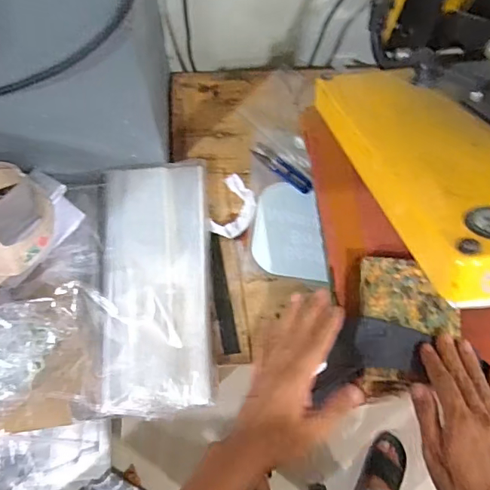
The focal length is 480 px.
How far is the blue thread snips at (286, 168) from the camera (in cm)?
76.3
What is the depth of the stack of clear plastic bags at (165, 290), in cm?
68.0
